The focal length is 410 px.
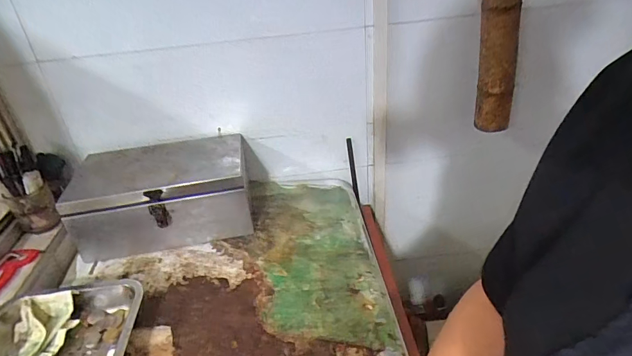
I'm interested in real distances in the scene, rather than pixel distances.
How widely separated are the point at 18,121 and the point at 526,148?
1.05 meters

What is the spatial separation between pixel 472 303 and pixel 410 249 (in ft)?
2.33

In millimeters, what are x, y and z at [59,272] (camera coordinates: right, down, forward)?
(-455, 168, 723)

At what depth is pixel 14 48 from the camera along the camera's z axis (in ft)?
2.35

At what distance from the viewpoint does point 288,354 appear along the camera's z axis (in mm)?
544

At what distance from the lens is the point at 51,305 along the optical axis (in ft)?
1.94

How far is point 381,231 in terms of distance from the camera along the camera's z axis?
1.03 meters

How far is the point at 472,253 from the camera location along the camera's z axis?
1114 millimetres

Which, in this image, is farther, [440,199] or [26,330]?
[440,199]

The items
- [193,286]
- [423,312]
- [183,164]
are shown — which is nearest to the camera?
[193,286]

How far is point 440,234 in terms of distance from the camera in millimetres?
1075

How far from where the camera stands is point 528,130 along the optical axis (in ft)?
2.92

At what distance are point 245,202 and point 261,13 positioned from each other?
31.5 centimetres

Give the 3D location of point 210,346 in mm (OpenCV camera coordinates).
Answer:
(-146, 233, 563)

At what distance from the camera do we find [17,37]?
2.321 ft

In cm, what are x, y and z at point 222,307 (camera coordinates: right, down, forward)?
(-14.3, 19.8, 62.3)

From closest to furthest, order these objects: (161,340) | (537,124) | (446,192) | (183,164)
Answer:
(161,340) < (183,164) < (537,124) < (446,192)

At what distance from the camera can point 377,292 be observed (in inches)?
25.15

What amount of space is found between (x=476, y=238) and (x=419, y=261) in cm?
16.2

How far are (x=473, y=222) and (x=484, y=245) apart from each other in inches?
3.57

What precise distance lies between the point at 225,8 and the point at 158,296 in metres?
0.45

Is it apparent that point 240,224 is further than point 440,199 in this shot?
No

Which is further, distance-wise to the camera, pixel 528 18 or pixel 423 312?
pixel 423 312
